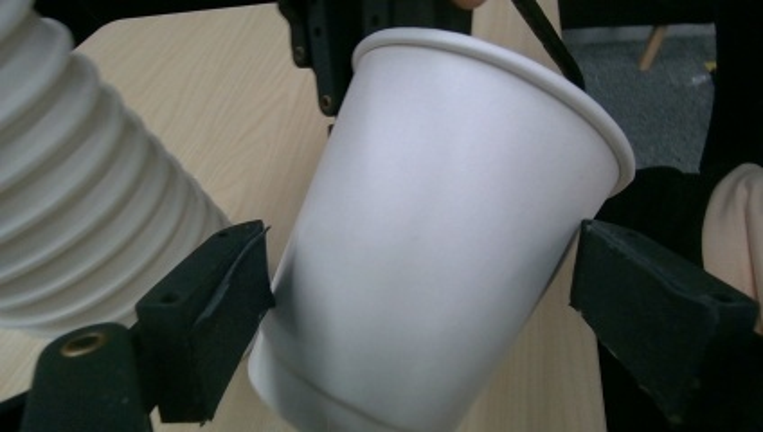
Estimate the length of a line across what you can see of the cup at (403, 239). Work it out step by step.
Physical size ≈ 6.9 cm
Edges: (302, 203), (543, 289)
Size in pixels = sqrt((543 - 302)^2 + (289 - 203)^2) = 256 px
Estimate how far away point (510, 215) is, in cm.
9.6
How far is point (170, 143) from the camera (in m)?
0.346
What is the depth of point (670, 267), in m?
0.072
